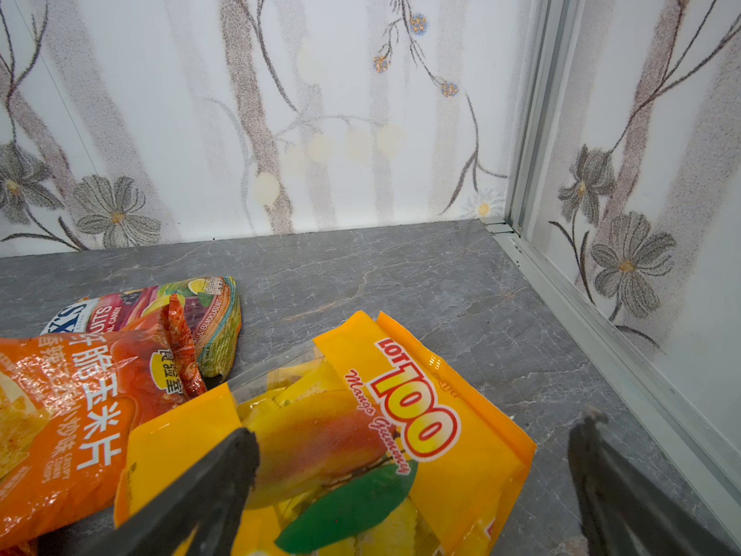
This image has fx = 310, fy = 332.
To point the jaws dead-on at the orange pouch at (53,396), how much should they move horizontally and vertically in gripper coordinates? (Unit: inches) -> 7.9 inches left, then 2.1 inches down.
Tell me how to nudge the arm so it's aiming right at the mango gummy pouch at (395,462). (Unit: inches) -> 0.2 inches left, then 2.2 inches down.
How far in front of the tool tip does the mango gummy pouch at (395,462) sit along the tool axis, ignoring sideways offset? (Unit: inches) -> About 1.2 inches.
